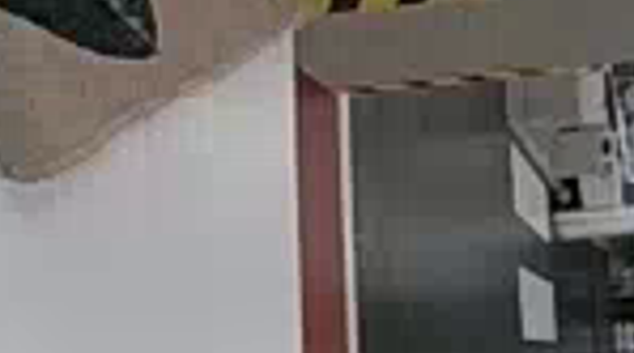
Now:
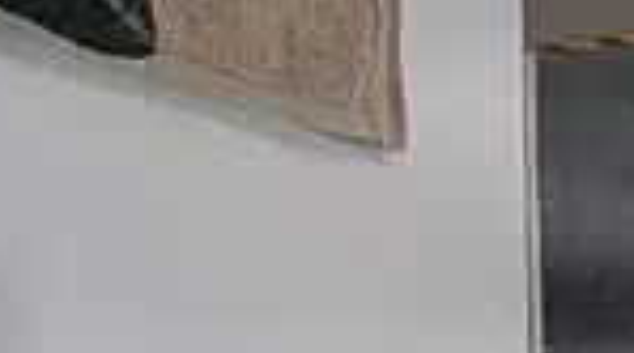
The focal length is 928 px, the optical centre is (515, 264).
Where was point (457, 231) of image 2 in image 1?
[230, 289]
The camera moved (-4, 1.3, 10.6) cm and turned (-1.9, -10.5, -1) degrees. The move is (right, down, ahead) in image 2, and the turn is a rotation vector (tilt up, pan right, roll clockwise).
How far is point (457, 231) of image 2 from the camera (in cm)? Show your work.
Match in image 1: (230, 289)
Lens distortion: small
With the camera's turn undone = (230, 289) rotated by (1.9, 10.5, 1) degrees = (408, 254)
Parallax in x = 408 - 457 = -49 px
Pixels from centre = 408 - 515 = -107 px
Depth = (focal length * move right - pixels from centre * move ahead) / parallax = (928 * (-4) - (-107) * 10.6) / (-49) = (-3712 - (-1134.2)) / (-49) = -2577.8 / (-49) = 52.6 cm
